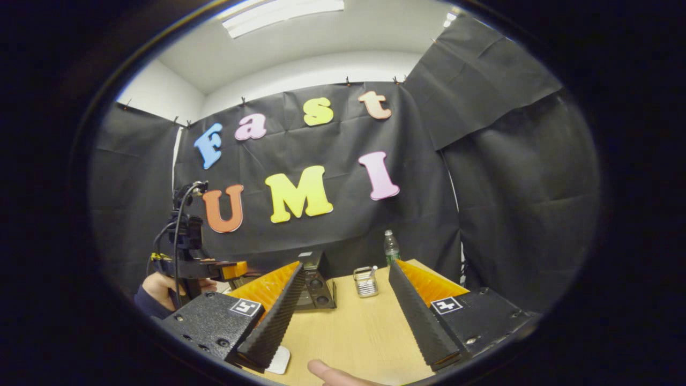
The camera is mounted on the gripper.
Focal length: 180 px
(1) What's the distance from my viewpoint to point (x=426, y=127)? Use cm. Tell me briefly.
Solution: About 97.8 cm from the camera.
(2) Point (x=485, y=179) is how far from point (x=487, y=205)? Use cm. Tell me briefly.
Solution: Straight line: 14.3 cm.
(3) Tell me the distance between the camera and point (x=386, y=78). Use cm. Answer in a sentence.
Solution: Point (x=386, y=78) sits about 108.6 cm away.
(4) how far apart point (x=372, y=163) and point (x=400, y=79)
Use cm. Answer in a sentence.
Solution: I get 98.9 cm.
(5) Find out if point (x=487, y=205) is farther than 37 cm from the camera
Solution: Yep
(6) i need the depth for point (x=485, y=179)
Use cm. Tell me briefly.
Solution: Close to 63.1 cm.
(7) If you stretched a string from point (x=386, y=78) straight to point (x=364, y=312), how long would it be? Use cm. Answer in a sentence.
Solution: My estimate is 169.8 cm.
(8) Need depth of point (x=372, y=163) from the camera. Use cm. Answer in a sentence.
Solution: It's roughly 96.1 cm from the lens.
